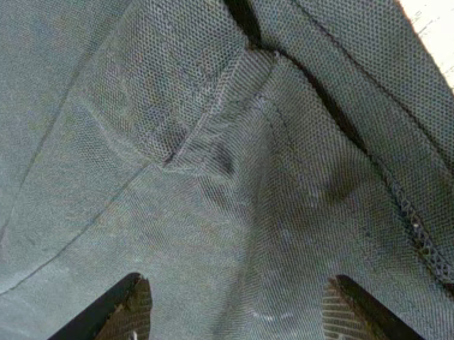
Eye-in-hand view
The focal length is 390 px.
**Question:** How far forward of the tool tip is the fabric seen at 157,107, along the tool axis (centimetres)? Digits only.
**Answer:** 4.9

**Question:** With depth held fixed, what translation aligns the gripper with the fabric seen at 157,107 (centimetres)?
**Answer:** left by 2.5 and up by 3.2

